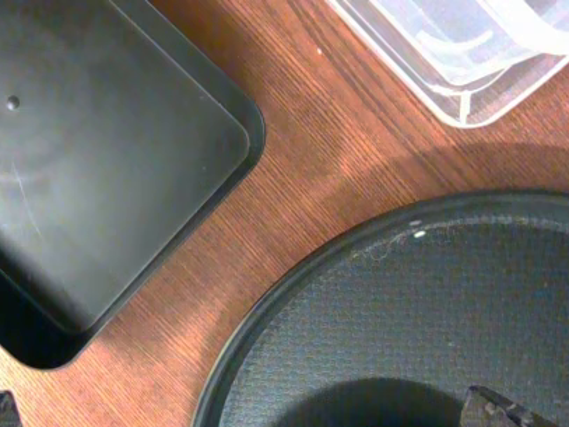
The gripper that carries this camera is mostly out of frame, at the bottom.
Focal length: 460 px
What would it take, sideways and vertically, for the arm to point at the black tray at <49, 116>? Round it. left 12 centimetres / up 3 centimetres
Measure the gap from the fingertips to the round tray at <505, 291>. Round it. 23 centimetres
